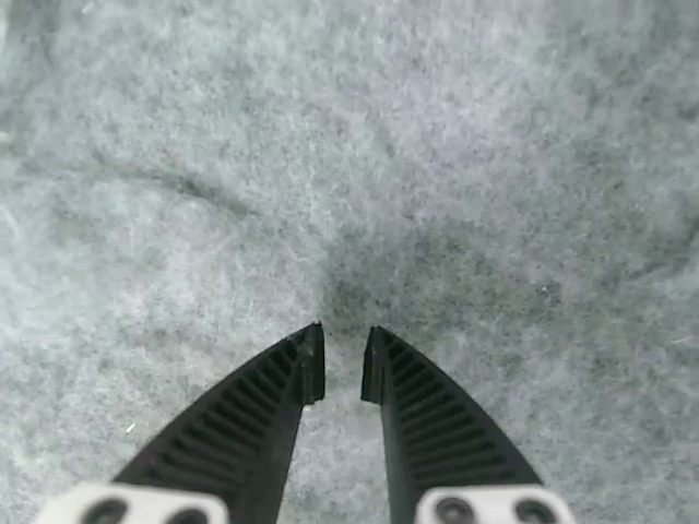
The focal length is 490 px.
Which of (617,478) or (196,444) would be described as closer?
(196,444)

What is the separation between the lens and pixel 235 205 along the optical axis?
122 mm

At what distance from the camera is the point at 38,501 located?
0.143 meters

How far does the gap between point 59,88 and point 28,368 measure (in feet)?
0.243

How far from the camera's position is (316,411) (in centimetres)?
13.4

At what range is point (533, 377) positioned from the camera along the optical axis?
0.131 meters

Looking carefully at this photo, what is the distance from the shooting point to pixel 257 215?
0.123m

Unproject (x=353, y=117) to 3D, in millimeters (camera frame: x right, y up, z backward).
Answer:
(-2, 35, -118)

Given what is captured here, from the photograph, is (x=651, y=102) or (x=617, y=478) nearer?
(x=651, y=102)

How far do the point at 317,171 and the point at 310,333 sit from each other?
0.129 feet

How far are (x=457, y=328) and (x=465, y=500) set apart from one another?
5.9cm

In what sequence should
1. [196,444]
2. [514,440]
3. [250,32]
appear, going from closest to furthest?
1. [196,444]
2. [250,32]
3. [514,440]

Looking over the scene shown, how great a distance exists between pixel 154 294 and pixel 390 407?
2.72 inches

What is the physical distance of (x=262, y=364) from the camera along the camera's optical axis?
10.5 cm

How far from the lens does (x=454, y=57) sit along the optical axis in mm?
114

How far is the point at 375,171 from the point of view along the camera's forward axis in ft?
0.395

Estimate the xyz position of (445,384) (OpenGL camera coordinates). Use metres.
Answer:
(0.018, -0.025, -0.102)

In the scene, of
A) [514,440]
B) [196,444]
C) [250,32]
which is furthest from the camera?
[514,440]

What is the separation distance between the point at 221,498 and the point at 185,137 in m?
0.083

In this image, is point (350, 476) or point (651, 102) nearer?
point (651, 102)

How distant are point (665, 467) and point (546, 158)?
0.092m

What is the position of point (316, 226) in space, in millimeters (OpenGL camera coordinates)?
(-11, 9, -123)

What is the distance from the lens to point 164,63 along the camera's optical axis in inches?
4.55
